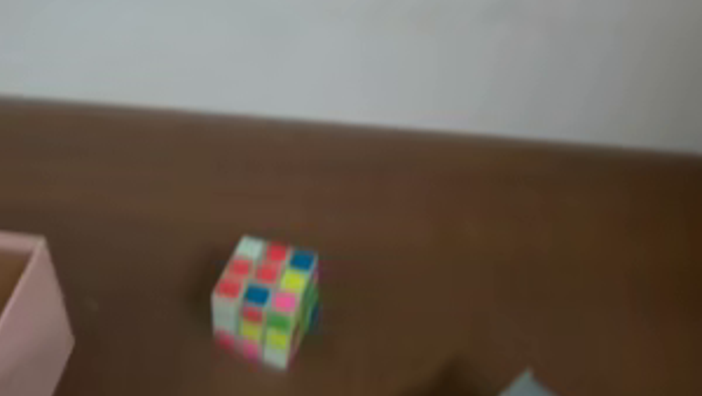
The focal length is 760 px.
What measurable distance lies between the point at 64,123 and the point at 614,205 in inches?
19.82

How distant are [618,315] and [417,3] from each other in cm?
29.4

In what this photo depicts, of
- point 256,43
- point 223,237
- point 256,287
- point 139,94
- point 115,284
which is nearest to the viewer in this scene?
point 256,287

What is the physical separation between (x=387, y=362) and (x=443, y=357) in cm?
4.0

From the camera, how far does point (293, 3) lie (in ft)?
2.102

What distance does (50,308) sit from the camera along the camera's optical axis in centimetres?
46.9

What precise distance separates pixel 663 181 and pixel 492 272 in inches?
8.29

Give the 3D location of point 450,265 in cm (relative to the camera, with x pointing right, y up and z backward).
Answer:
(7.7, -5.2, -60.4)

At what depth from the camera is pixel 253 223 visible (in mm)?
620

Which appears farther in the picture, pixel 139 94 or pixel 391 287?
pixel 139 94

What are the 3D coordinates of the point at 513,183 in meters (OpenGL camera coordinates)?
(0.144, 0.013, -0.682)

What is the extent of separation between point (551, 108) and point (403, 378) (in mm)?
309

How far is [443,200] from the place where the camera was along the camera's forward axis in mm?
659

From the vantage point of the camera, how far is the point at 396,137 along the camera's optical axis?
0.719 m

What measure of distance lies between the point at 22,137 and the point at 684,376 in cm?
57.7

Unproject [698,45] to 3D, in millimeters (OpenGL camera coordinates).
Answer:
(295, 130, -651)

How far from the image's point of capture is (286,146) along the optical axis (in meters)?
0.695

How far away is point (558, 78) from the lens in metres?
0.681

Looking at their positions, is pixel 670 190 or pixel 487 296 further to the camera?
pixel 670 190

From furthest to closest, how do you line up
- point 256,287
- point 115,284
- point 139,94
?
point 139,94
point 115,284
point 256,287

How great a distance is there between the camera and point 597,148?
72.9 cm

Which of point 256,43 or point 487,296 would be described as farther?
point 256,43

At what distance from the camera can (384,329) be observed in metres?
0.553
